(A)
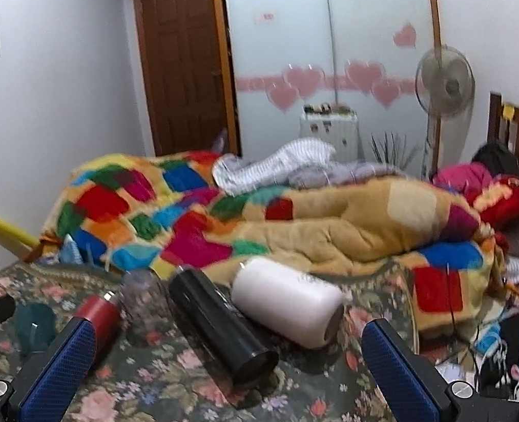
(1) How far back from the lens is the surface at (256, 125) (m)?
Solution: The estimated depth of the surface at (256, 125) from the camera is 2.24m.
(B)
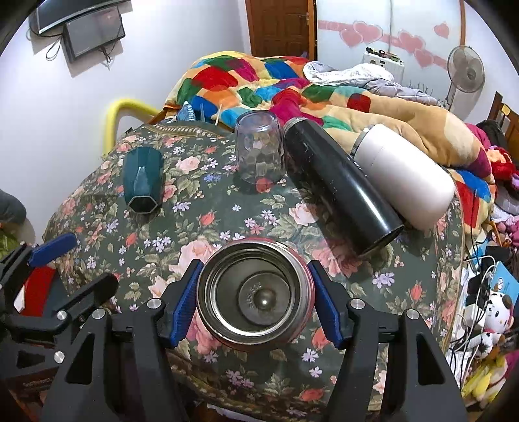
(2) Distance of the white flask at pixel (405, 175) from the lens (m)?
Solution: Along the camera's viewing axis, the white flask at pixel (405, 175) is 0.17m out.
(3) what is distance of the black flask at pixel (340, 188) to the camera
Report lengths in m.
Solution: The camera sees the black flask at pixel (340, 188) at a depth of 0.19m.
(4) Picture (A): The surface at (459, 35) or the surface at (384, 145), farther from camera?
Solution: Of the surface at (459, 35) and the surface at (384, 145), the one sitting further away is the surface at (384, 145).
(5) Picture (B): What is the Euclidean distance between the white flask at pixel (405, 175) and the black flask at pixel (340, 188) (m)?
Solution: Measured point to point, the white flask at pixel (405, 175) and the black flask at pixel (340, 188) are 0.08m apart.
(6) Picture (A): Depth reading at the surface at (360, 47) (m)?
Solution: The depth of the surface at (360, 47) is 1.91m.
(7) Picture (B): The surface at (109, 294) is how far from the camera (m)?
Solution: The surface at (109, 294) appears at a camera distance of 0.10m.
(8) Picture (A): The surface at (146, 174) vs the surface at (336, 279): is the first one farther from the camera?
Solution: Yes.
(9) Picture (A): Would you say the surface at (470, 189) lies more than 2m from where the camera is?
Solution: No.
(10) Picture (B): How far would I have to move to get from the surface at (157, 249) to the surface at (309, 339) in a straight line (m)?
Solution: As the crow flies, the surface at (157, 249) to the surface at (309, 339) is 0.21m.
